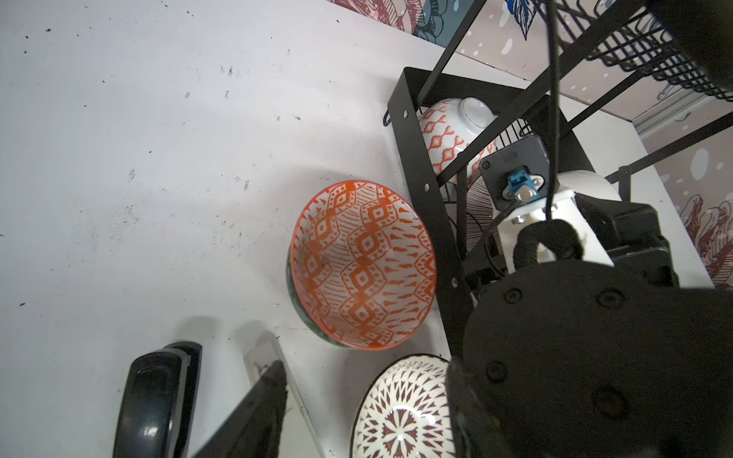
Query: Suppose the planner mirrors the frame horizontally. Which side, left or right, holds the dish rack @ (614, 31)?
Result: Left
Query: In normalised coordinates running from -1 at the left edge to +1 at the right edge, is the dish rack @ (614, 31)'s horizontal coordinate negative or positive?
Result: Positive
